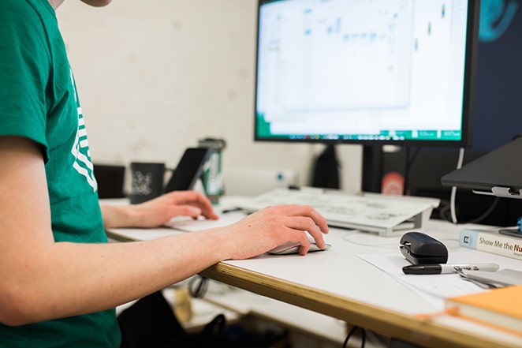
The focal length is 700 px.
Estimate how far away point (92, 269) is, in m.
0.964
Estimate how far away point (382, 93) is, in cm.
142.4
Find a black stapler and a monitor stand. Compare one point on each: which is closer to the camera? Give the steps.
Black stapler: at (423, 248), depth ≈ 103.0 cm
Monitor stand: at (372, 168), depth ≈ 157.2 cm
Depths: 103.0 < 157.2
Closer: black stapler
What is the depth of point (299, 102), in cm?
158.8
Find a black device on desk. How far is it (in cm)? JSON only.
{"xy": [188, 170], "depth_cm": 161.4}
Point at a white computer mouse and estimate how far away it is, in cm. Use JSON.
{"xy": [294, 248], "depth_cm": 109.1}
